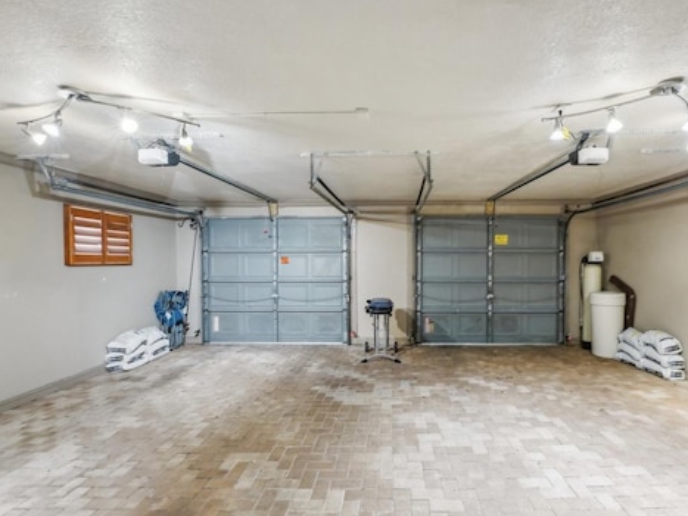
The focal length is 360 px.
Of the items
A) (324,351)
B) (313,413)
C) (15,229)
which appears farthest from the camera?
(324,351)

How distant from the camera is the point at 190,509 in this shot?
2.46 m

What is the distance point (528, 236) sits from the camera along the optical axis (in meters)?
6.64

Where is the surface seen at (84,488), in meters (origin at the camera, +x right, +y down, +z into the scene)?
(-1.81, 1.65, 2.81)

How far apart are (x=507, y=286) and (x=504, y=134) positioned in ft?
14.1

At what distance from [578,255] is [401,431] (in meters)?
5.50

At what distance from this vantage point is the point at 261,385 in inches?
193

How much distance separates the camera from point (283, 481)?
2681 mm

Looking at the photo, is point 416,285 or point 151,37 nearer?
point 151,37

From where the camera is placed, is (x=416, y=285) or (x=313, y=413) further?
(x=416, y=285)

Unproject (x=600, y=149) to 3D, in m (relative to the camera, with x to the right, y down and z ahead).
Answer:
(2.33, -0.98, 2.95)

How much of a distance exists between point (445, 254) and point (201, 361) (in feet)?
15.5

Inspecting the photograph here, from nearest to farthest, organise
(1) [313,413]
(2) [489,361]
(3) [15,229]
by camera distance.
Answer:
(1) [313,413] → (3) [15,229] → (2) [489,361]

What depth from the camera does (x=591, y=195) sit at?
5.94 m

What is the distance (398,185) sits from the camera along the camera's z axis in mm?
5473

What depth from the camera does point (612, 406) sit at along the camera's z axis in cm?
356

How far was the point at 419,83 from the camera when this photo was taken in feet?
7.63

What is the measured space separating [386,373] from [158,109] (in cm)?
413

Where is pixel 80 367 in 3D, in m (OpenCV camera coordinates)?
(-3.54, 1.52, 5.45)

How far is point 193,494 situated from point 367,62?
306 cm

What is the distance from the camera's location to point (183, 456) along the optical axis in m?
3.16

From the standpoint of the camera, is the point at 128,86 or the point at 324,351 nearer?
the point at 128,86

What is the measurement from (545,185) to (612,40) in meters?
3.97
